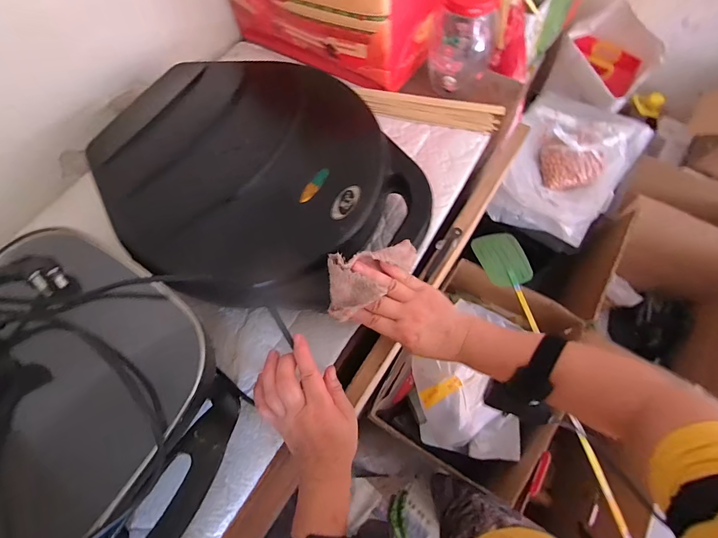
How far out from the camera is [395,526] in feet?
3.729

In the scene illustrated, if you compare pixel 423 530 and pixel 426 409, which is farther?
pixel 423 530

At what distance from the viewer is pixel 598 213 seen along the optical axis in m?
0.957

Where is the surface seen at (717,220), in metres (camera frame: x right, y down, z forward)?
(1.289, -0.174, 1.293)

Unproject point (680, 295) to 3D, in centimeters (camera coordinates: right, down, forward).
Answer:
(97.2, 8.0, 109.1)

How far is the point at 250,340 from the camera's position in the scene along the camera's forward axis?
475 millimetres

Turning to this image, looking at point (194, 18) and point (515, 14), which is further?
point (194, 18)

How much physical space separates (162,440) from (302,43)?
63.4 cm

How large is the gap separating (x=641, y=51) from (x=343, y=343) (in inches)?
58.76

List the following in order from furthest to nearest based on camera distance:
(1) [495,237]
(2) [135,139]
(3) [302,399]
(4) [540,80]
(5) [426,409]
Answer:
(4) [540,80]
(1) [495,237]
(5) [426,409]
(2) [135,139]
(3) [302,399]

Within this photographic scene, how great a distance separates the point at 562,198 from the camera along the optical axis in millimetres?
961

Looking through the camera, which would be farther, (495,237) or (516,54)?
(495,237)

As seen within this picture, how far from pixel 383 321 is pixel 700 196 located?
4.781ft

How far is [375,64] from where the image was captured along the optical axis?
581mm

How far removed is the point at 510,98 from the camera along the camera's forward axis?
2.054ft

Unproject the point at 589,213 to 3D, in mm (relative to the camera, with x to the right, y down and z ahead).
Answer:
(605, -145, 942)

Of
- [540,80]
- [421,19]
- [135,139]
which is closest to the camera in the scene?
[135,139]

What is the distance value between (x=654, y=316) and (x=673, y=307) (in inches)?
2.08

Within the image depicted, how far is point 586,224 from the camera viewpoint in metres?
0.938

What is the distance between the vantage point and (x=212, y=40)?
69.8cm

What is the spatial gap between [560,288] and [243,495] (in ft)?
3.752

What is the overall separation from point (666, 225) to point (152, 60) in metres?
1.301

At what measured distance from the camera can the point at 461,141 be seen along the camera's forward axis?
22.53 inches
